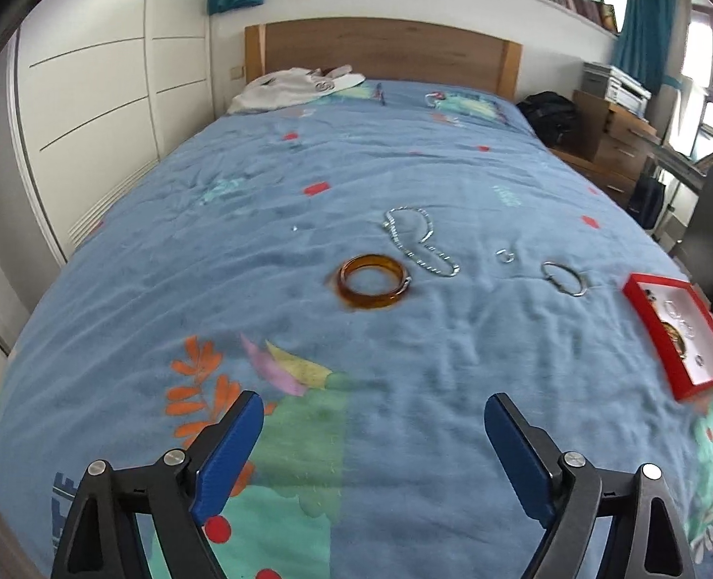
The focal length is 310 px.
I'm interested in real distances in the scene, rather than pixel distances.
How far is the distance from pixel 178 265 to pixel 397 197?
0.337 meters

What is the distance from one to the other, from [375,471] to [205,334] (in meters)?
0.200

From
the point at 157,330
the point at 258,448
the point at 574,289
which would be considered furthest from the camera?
the point at 574,289

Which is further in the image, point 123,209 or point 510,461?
point 123,209

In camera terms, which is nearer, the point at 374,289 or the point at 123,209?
the point at 374,289

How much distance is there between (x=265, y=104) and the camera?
1098 mm

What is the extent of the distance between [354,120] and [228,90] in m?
1.216

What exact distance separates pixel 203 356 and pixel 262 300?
0.083 meters

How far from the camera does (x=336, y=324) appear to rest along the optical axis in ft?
0.931

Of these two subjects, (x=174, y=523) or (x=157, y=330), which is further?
(x=157, y=330)

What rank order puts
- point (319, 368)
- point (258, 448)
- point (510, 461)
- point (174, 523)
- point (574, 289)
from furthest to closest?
1. point (574, 289)
2. point (319, 368)
3. point (258, 448)
4. point (510, 461)
5. point (174, 523)

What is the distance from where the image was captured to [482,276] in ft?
1.104

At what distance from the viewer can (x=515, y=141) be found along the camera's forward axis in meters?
0.908

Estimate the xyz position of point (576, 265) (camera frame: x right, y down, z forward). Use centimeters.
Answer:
(32.6, -4.3, 36.9)

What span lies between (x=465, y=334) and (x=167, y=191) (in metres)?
0.619

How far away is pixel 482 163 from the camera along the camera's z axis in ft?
2.127

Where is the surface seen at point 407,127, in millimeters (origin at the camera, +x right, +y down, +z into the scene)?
(152, -512, 852)

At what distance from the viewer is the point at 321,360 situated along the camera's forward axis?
257 millimetres

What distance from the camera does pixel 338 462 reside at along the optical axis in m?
0.194

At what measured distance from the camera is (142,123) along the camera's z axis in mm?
924

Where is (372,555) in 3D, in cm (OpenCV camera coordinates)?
(0.8, 17.5, 14.4)

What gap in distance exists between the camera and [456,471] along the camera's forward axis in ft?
0.615

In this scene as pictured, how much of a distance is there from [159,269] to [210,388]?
20.2 cm
